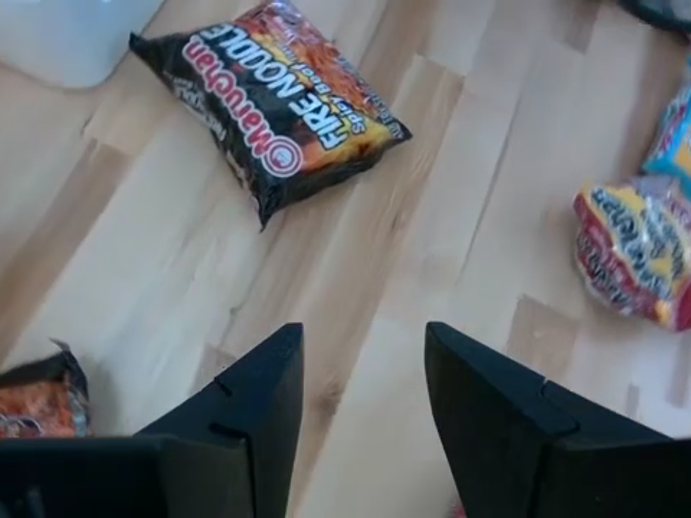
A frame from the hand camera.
Which way, left or right, should the white bin located at (x=59, y=38) be pushed, as seen from the camera, to bring it to the middle of the picture?
Right.

Is the horizontal gap from the white bin located at (x=59, y=38) to the right edge bigger than half the image width?
Yes.

